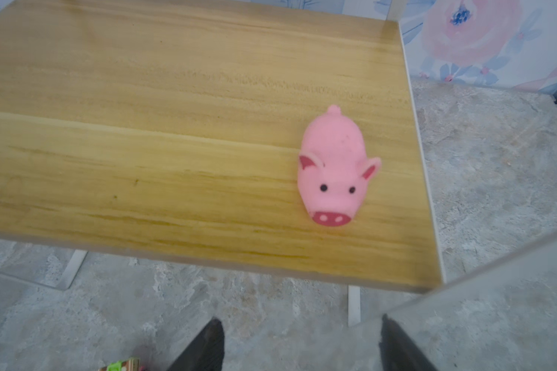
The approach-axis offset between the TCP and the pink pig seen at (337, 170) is 3 centimetres.
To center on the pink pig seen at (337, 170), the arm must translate right.
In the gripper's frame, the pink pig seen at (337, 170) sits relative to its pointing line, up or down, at 5 centimetres up.
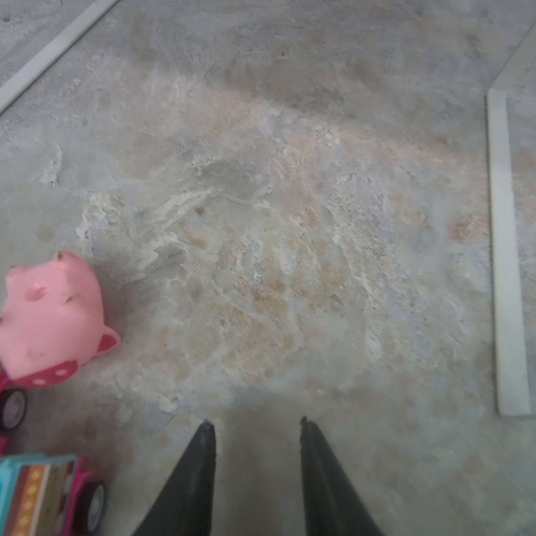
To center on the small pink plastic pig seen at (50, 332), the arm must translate left.
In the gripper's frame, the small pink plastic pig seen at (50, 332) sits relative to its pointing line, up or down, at 3 centimetres up.
